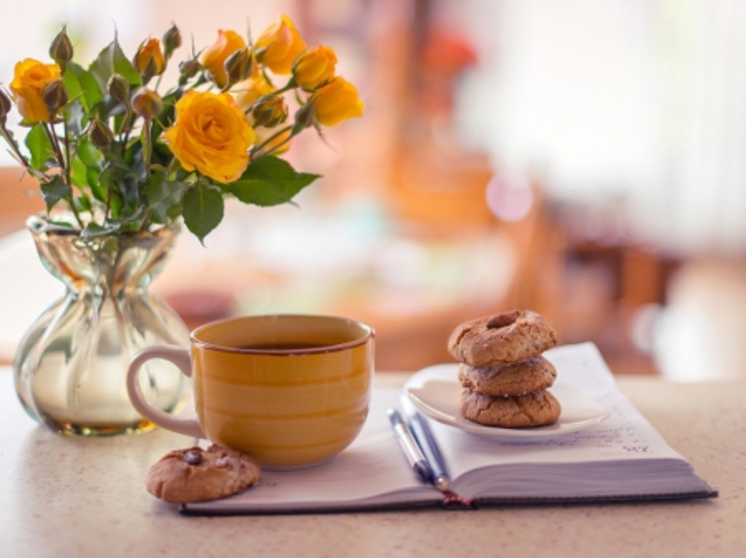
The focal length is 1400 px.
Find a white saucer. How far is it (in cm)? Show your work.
Location: (446, 408)
Edge pixels: (405, 391), (600, 421)
Span in pixels = sqrt((600 - 405)**2 + (421 - 391)**2) = 197 px
Real span ~ 11.8 cm
Distance from the camera = focal length * real span / span in pixels = 1400 * 11.8 / 197 = 83.9 cm
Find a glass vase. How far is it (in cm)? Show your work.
Location: (98, 333)
Edge pixels: (87, 434), (111, 235)
Span in pixels = sqrt((111 - 87)**2 + (434 - 235)**2) = 200 px
Real span ~ 12.1 cm
Distance from the camera = focal length * real span / span in pixels = 1400 * 12.1 / 200 = 84.7 cm
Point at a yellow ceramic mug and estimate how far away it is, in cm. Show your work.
Location: (272, 386)
Edge pixels: (128, 386), (370, 384)
Span in pixels = sqrt((370 - 128)**2 + (386 - 384)**2) = 242 px
Real span ~ 13.1 cm
Distance from the camera = focal length * real span / span in pixels = 1400 * 13.1 / 242 = 75.8 cm
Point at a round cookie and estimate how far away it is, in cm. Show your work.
Location: (201, 474)
Edge pixels: (148, 481), (259, 469)
Span in pixels = sqrt((259 - 148)**2 + (481 - 469)**2) = 112 px
Real span ~ 5.8 cm
Distance from the camera = focal length * real span / span in pixels = 1400 * 5.8 / 112 = 72.5 cm
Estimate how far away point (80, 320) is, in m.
0.846
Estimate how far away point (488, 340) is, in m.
0.773
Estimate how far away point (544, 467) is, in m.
0.744
